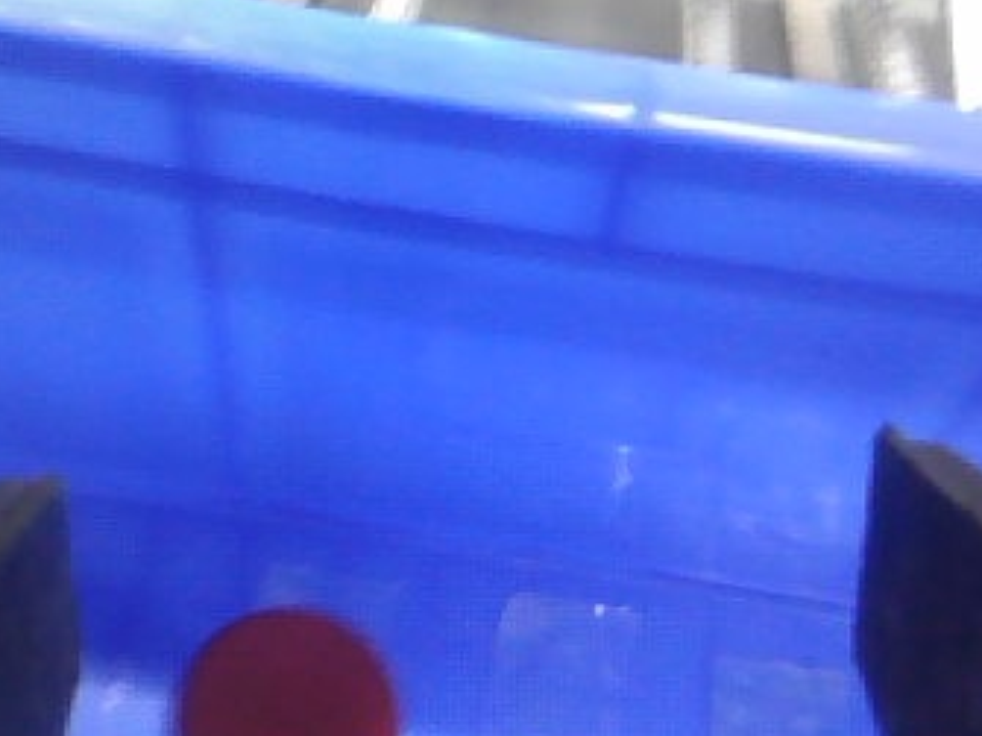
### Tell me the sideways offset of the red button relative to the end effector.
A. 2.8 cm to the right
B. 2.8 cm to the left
B. 2.8 cm to the left

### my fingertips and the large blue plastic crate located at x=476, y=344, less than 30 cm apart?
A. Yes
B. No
A. Yes

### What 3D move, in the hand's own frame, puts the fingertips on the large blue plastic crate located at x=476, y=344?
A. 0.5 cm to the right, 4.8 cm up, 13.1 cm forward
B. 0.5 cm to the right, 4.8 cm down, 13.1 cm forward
B. 0.5 cm to the right, 4.8 cm down, 13.1 cm forward

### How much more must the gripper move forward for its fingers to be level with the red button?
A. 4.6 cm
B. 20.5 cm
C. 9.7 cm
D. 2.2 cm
C. 9.7 cm

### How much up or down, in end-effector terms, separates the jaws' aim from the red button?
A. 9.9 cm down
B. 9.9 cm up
A. 9.9 cm down

